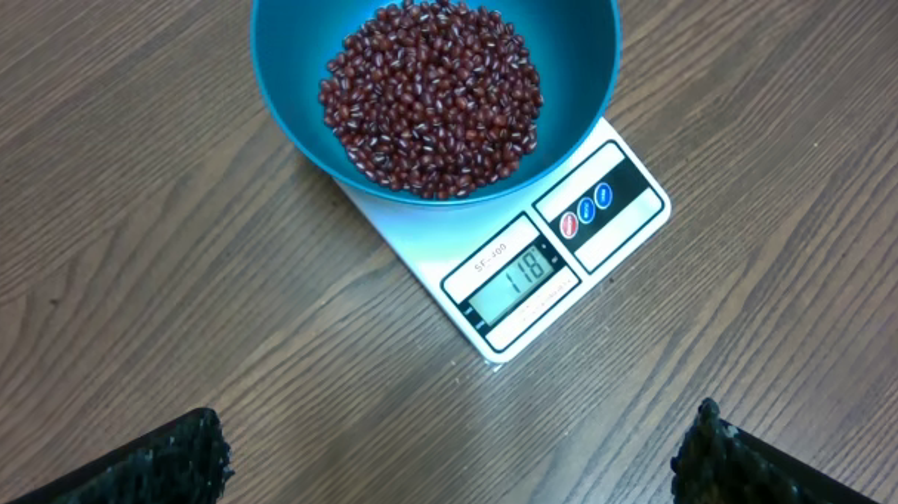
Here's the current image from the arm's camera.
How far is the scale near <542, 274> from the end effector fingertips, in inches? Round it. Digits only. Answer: 8
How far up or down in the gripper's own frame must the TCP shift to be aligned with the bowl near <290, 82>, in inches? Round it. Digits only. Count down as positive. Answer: -2
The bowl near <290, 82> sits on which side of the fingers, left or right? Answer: left
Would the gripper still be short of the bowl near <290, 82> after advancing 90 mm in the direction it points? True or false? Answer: true
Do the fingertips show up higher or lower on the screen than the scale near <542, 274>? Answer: lower
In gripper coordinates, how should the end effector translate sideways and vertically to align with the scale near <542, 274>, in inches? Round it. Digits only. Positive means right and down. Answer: 2, 2
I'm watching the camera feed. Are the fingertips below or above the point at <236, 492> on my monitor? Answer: above
